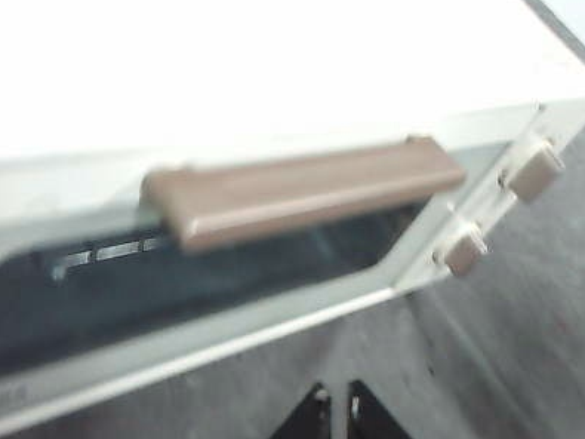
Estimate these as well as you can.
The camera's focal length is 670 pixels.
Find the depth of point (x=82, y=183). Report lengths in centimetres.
21.2
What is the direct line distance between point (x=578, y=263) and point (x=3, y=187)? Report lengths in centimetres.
55.3
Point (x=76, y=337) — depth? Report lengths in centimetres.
29.7
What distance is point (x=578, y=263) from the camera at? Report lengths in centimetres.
62.2
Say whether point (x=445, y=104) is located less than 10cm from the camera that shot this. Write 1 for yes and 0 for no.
0
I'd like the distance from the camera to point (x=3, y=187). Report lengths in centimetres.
19.8
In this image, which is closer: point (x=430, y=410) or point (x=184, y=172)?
point (x=184, y=172)
